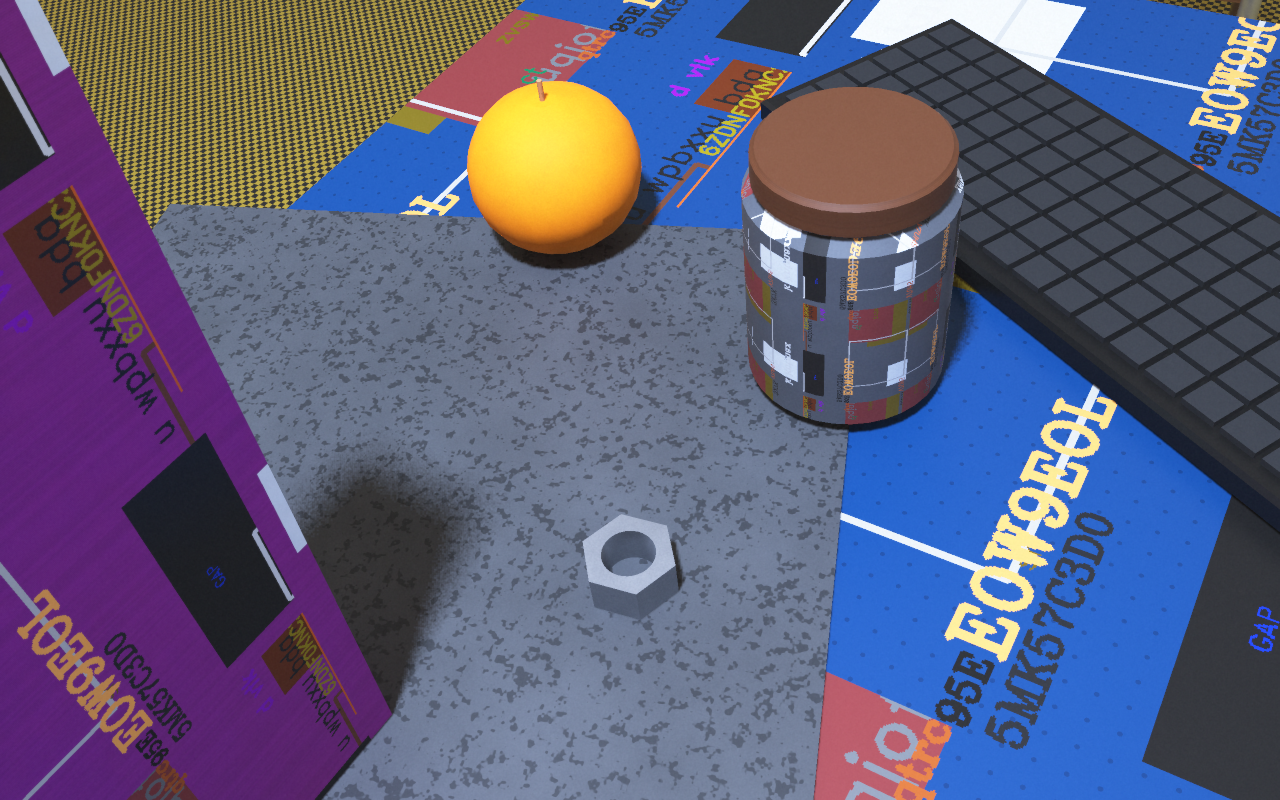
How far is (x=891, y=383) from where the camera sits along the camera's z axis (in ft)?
1.59

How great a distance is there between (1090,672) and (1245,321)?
6.97 inches

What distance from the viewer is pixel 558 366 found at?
21.50 inches

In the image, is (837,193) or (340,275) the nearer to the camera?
(837,193)

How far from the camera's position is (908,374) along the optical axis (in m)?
0.48

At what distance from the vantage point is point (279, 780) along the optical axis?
39.1 centimetres

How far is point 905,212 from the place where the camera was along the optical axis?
427 millimetres

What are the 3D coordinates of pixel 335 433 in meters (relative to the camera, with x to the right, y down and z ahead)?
(-0.132, 0.014, 0.531)

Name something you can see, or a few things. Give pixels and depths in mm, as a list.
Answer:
- jar [850,252]: 435 mm

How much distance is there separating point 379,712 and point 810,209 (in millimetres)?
231

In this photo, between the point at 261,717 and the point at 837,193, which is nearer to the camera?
the point at 261,717

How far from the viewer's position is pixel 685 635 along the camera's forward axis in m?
0.45

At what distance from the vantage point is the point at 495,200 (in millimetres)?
557

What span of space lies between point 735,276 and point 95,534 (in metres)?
0.34

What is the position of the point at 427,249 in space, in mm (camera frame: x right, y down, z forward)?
(-106, -75, 611)

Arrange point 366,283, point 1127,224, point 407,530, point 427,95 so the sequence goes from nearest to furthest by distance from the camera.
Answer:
1. point 407,530
2. point 1127,224
3. point 366,283
4. point 427,95

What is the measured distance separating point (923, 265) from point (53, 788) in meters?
0.32

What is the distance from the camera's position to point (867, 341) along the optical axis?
0.46 metres
